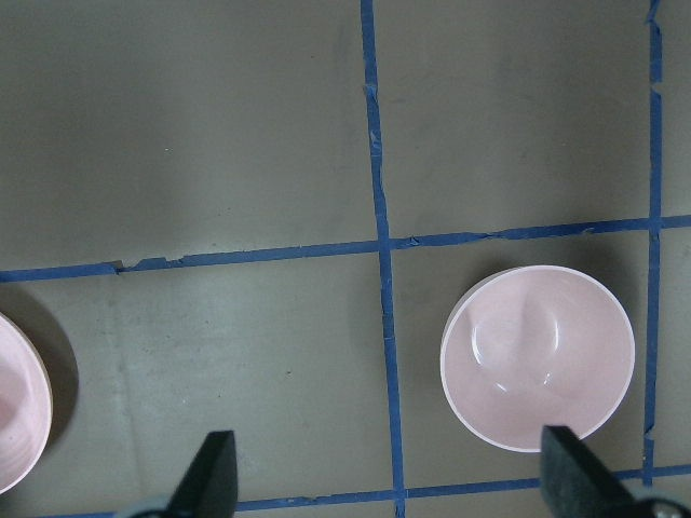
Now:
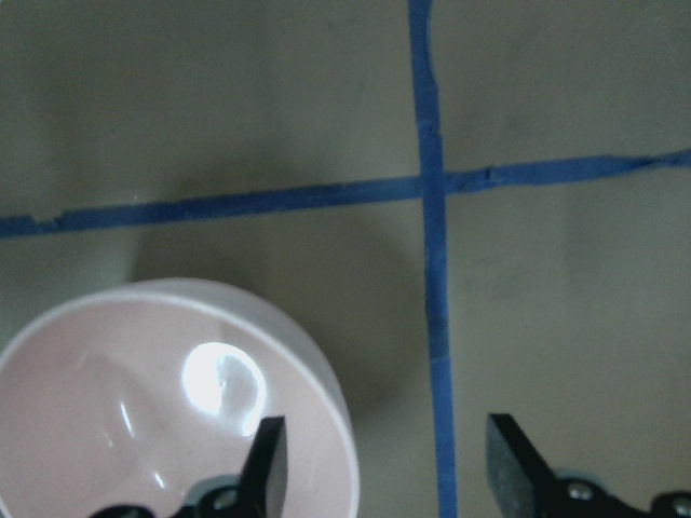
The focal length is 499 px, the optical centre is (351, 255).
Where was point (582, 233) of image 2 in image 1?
[457, 269]
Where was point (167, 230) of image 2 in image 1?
[245, 265]
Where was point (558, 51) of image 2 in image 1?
[441, 184]
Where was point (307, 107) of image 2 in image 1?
[322, 205]
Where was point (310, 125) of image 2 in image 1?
[324, 214]
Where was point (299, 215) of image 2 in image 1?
[316, 258]
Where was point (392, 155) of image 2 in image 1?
[364, 229]
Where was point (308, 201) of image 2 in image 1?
[321, 251]
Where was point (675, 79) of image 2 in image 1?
[494, 197]
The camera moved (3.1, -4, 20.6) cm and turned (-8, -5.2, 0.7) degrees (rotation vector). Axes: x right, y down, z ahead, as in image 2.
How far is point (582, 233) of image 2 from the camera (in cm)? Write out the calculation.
Match in image 1: (457, 269)
Lens distortion: small
With the camera's turn undone = (457, 269) rotated by (8, 5.2, -0.7) degrees = (506, 197)
Disparity in x = 506 - 582 = -76 px
Pixels from centre = 506 - 351 = 155 px
Depth = (focal length × move right - pixels from centre × move ahead) / disparity = (499 × 3.1 - 155 × 20.6) / (-76) = (1546.9 - 3193) / (-76) = -1646.1 / (-76) = 21.7 cm
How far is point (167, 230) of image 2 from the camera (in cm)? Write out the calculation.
Match in image 1: (245, 265)
Lens distortion: small
With the camera's turn undone = (245, 265) rotated by (8, 5.2, -0.7) degrees = (291, 196)
Disparity in x = 291 - 167 = 124 px
Pixels from centre = 291 - 351 = -60 px
Depth = (focal length × move right - pixels from centre × move ahead) / disparity = (499 × 3.1 - (-60) × 20.6) / 124 = (1546.9 - (-1236)) / 124 = 2782.9 / 124 = 22.4 cm
